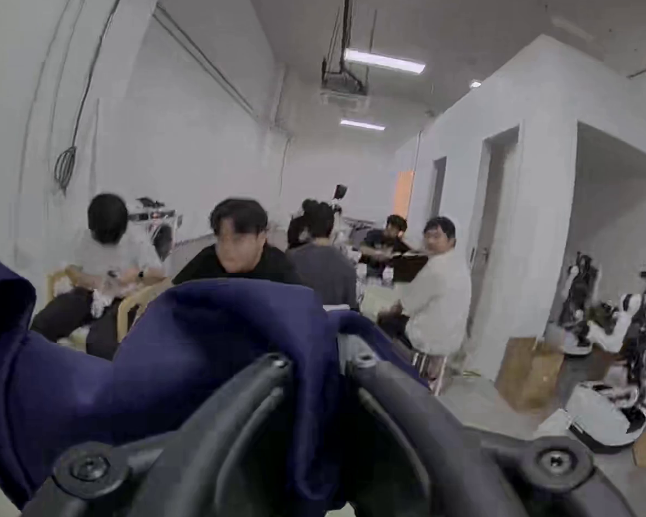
From the lens, the spot at (258, 3) is about 16.5ft away.
Of the two, the spot at (574, 129) and the spot at (146, 150), the farther is the spot at (146, 150).
The spot at (391, 322) sits 7.2ft from the camera.
The spot at (428, 153) appears at a camera distance of 17.5ft.
Seen from the camera, the spot at (80, 240) lies at a depth of 4.3ft.
The straight-line distance between the spot at (146, 150) and the spot at (557, 364) is 16.3ft.
The 3D distance between the spot at (258, 3) and the spot at (391, 322) comes to 22.3ft.
The depth at the spot at (557, 364) is 6.1ft.
